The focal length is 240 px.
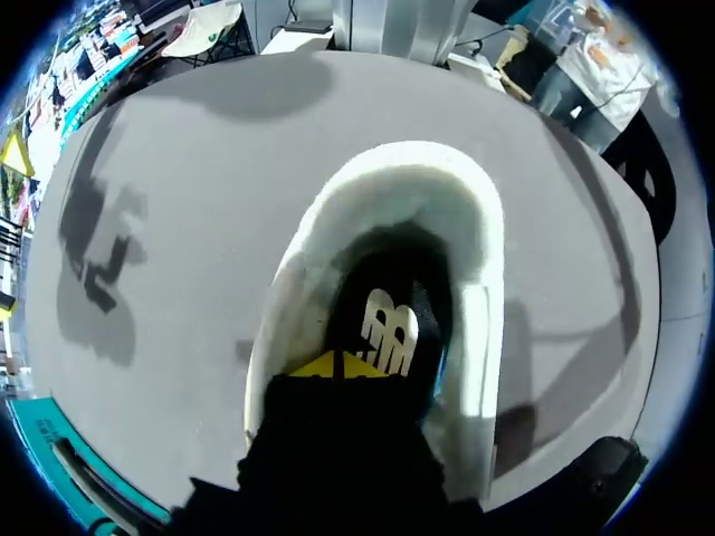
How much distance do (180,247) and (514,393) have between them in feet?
0.989

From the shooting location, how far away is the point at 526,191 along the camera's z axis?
0.175m

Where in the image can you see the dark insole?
(391, 314)

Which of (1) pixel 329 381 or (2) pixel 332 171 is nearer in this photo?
(1) pixel 329 381

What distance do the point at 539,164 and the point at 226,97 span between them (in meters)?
0.358

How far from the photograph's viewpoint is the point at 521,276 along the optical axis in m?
0.160

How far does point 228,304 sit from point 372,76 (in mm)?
261

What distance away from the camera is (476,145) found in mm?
181

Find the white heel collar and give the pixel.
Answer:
(416, 180)

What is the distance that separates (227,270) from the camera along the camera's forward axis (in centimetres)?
15.4

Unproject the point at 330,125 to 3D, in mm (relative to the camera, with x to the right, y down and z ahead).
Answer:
(-17, -122, 178)

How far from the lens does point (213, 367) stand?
0.462ft

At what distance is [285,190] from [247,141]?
0.069m

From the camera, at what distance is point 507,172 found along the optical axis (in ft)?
0.583

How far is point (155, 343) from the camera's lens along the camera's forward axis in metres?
0.140

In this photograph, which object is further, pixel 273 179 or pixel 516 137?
pixel 516 137

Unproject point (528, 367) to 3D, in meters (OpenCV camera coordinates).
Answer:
(0.154, 0.086, 0.146)

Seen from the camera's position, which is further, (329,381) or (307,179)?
(307,179)

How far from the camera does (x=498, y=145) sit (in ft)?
0.603
